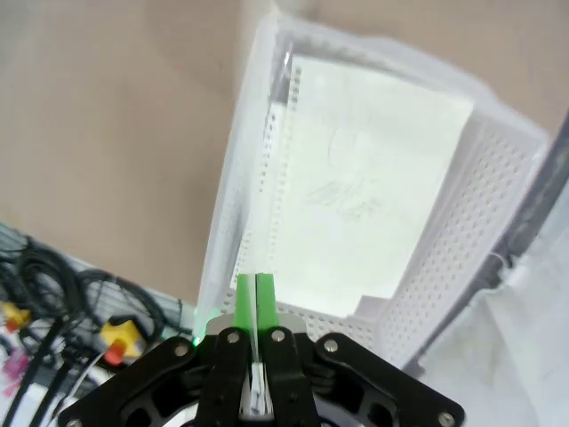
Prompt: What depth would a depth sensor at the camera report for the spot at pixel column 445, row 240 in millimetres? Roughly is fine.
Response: The spot at pixel column 445, row 240 is at a depth of 272 mm.

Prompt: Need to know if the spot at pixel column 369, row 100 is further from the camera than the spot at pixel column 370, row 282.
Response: Nope

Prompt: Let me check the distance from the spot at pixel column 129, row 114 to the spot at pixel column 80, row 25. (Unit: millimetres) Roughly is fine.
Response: The spot at pixel column 129, row 114 and the spot at pixel column 80, row 25 are 109 mm apart.

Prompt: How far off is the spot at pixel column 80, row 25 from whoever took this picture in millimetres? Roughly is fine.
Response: The range from the camera to the spot at pixel column 80, row 25 is 220 mm.

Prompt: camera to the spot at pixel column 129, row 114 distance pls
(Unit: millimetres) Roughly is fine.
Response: The camera is separated from the spot at pixel column 129, row 114 by 264 mm.

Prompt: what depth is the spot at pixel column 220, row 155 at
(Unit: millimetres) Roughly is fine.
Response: The camera is separated from the spot at pixel column 220, row 155 by 278 mm.

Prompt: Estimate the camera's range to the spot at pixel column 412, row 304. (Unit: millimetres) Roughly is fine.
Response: In camera coordinates, the spot at pixel column 412, row 304 has a depth of 301 mm.

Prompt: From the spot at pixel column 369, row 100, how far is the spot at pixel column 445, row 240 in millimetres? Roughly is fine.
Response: The distance of the spot at pixel column 369, row 100 from the spot at pixel column 445, row 240 is about 144 mm.

